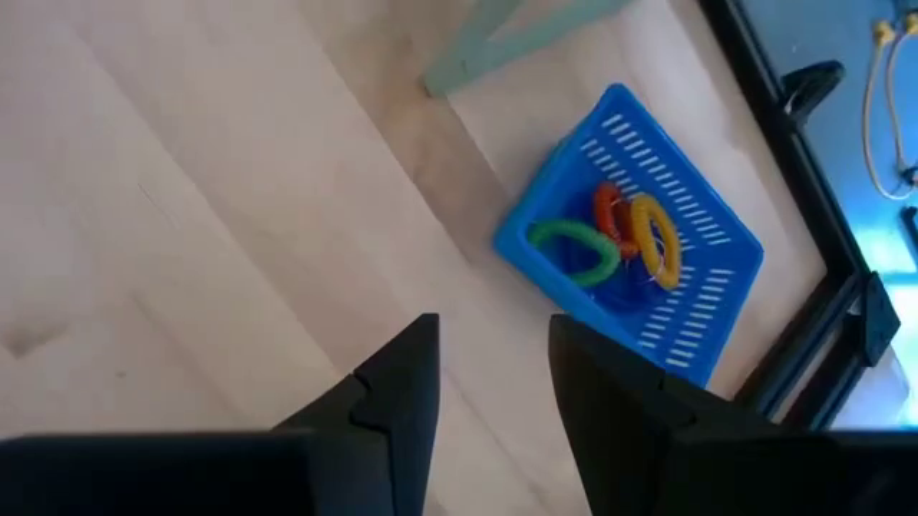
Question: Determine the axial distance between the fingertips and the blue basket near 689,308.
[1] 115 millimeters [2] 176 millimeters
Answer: 2

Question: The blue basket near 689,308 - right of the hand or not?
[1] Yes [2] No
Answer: 1

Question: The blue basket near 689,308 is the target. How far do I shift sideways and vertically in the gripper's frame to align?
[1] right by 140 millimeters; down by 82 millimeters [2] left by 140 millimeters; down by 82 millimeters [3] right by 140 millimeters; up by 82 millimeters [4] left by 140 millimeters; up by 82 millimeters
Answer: 1

